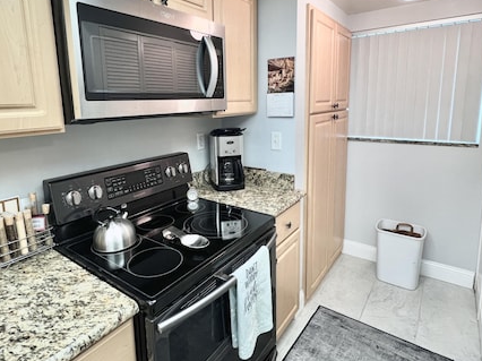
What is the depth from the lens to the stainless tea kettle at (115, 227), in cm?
119.0
